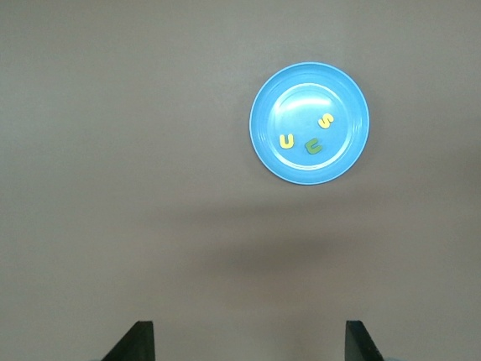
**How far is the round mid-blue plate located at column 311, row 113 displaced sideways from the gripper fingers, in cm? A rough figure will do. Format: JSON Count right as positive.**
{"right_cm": 8}

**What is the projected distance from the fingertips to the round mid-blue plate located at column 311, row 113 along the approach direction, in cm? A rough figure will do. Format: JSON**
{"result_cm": 40}

